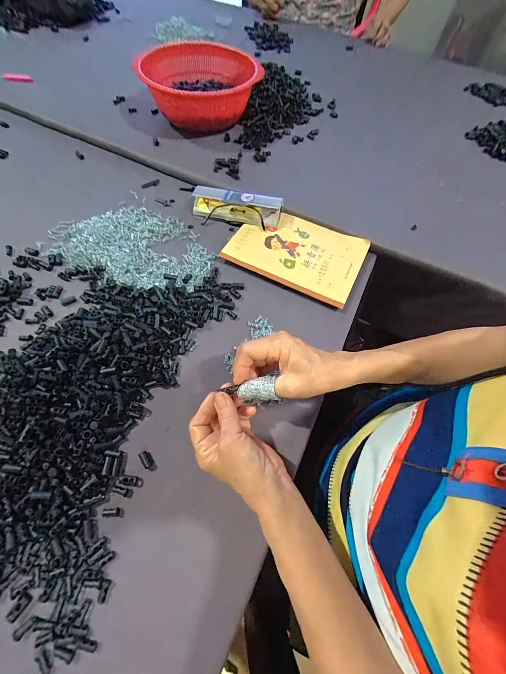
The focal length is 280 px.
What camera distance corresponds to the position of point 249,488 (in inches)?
9.56

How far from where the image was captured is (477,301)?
0.451 meters

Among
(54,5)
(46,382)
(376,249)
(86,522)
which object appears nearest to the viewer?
(86,522)

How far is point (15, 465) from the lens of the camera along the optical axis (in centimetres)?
29.0

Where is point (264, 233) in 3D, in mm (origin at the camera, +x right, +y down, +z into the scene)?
(19, -174, 467)

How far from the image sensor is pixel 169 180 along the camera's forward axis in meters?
0.539

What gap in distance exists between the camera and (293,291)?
0.426 meters

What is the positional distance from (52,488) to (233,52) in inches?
32.16

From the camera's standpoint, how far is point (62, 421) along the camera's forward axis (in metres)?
0.306

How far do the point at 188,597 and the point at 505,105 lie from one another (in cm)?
128.0

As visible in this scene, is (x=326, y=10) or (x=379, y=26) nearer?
(x=379, y=26)

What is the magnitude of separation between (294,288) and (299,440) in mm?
221

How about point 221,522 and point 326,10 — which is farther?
point 326,10

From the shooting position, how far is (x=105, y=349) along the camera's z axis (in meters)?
0.348

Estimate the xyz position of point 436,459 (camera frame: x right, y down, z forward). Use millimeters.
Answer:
(155, 104, 234)

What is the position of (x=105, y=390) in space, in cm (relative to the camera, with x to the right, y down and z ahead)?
(-17.4, 6.4, 32.8)

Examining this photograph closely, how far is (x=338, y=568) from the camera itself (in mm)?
235

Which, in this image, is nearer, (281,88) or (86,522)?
(86,522)

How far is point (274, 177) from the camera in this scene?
603 mm

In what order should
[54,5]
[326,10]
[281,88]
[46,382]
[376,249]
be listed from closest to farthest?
[46,382], [376,249], [281,88], [54,5], [326,10]

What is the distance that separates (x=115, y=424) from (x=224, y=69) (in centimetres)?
76.4

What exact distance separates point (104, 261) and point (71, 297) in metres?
0.074

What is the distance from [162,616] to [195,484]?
0.354 feet
